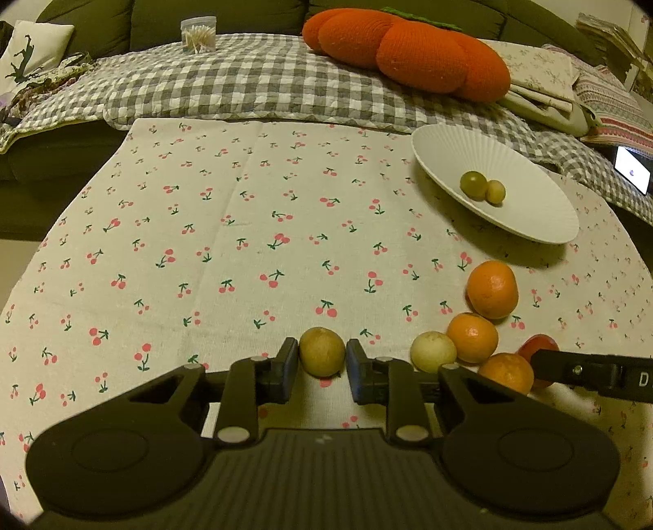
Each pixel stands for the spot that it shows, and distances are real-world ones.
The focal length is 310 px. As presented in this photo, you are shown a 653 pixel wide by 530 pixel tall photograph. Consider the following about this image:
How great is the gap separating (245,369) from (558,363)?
0.161 m

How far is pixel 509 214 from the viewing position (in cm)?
28.6

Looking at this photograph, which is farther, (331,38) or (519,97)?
(519,97)

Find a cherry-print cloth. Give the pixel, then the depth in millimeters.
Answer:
(244, 228), 234 millimeters

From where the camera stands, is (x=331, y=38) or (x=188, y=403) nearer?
(x=188, y=403)

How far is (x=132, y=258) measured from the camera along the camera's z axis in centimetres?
20.1

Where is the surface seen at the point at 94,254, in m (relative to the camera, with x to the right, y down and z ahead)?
(-0.187, -0.016, 0.198)

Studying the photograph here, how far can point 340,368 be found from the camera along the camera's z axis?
6.34 inches

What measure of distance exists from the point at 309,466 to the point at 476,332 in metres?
0.146

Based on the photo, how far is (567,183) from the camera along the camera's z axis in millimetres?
360

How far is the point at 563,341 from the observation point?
190 mm

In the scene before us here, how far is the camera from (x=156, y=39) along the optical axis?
0.617 m

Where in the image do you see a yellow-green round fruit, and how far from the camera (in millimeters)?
[321,352], 152 millimeters

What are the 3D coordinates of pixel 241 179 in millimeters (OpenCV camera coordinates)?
(-76, -89, 273)

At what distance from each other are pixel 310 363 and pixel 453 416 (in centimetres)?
9.3

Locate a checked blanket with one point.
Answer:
(244, 81)

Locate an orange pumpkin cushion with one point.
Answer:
(408, 54)

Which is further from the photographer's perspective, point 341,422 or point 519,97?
point 519,97

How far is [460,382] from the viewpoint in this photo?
8.2 centimetres

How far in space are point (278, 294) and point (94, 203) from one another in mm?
220

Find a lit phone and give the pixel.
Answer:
[631, 168]

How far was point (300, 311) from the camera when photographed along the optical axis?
0.631 feet
